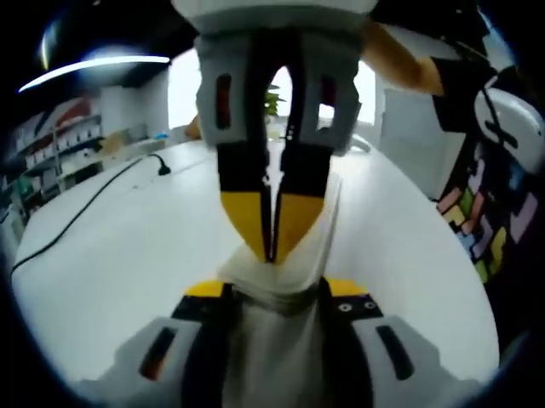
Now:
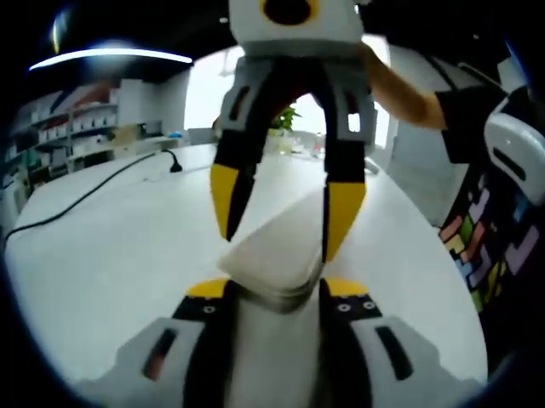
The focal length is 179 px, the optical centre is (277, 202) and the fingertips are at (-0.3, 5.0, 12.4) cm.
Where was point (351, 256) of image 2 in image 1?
[351, 245]
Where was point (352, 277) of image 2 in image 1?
[354, 268]
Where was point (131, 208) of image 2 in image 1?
[123, 221]
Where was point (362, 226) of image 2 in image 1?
[360, 211]
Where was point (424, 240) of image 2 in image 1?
[424, 220]
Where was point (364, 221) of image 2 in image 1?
[361, 205]
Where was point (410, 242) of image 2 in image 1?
[412, 223]
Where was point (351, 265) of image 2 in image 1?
[352, 255]
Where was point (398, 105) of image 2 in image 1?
[393, 70]
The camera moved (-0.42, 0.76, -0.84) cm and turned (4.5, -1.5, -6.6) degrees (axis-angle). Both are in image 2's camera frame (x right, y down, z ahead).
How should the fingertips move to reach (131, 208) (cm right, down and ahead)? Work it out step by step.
In image 1: (123, 221)
Lens distortion: too large to triangulate
Estimated depth ≈ 20.0 cm
Right of the camera ≈ -21.7 cm
Down from the camera ≈ 0.9 cm
Offset = (right, down, depth) − fingertips = (-21.7, 0.9, 20.0) − (-0.3, 5.0, 12.4) = (-21.4, -4.1, 7.6) cm
Would the fingertips close on that exact spot? no
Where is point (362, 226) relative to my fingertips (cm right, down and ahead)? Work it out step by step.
In image 1: (360, 211)
Lens distortion: small
With the camera's turn undone = (360, 211) rotated by (-4.5, 1.5, 6.6) degrees = (364, 235)
Disparity in y = 235 − 226 = 9 px, too small to triangulate
Estimated depth ≈ 23.3 cm
Right of the camera ≈ 12.0 cm
Down from the camera ≈ 3.4 cm
Offset = (right, down, depth) − fingertips = (12.0, 3.4, 23.3) − (-0.3, 5.0, 12.4) = (12.3, -1.6, 10.9) cm
Would the fingertips close on that exact spot? no
